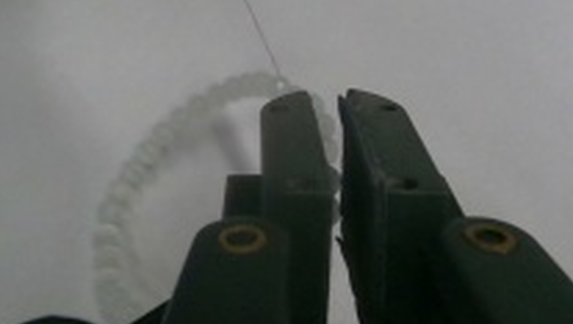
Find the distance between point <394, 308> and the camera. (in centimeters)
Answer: Approximately 7.9 cm.
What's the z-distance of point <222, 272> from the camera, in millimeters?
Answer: Maybe 67 mm.
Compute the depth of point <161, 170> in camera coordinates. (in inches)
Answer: Its depth is about 5.9 in.
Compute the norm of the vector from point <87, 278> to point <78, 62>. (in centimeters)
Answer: Estimated: 5.6 cm.
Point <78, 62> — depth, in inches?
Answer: It's roughly 6.2 in from the lens.
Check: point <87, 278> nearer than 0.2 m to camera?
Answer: yes
